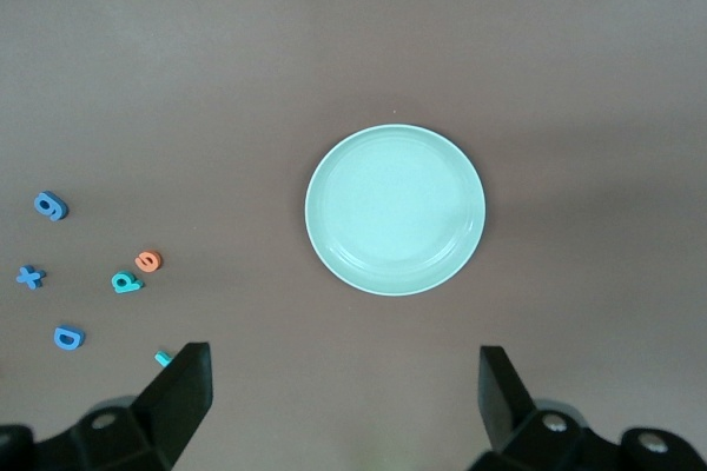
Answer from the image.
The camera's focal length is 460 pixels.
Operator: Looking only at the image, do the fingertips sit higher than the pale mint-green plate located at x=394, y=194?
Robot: No.
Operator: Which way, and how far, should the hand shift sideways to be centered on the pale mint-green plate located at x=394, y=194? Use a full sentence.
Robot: The lateral move that lines the hand up with the pale mint-green plate located at x=394, y=194 is 3.0 centimetres right.
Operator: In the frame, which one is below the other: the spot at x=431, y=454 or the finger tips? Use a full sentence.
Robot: In the frame, the spot at x=431, y=454 is below the finger tips.
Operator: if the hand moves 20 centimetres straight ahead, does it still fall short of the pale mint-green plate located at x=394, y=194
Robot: Yes.
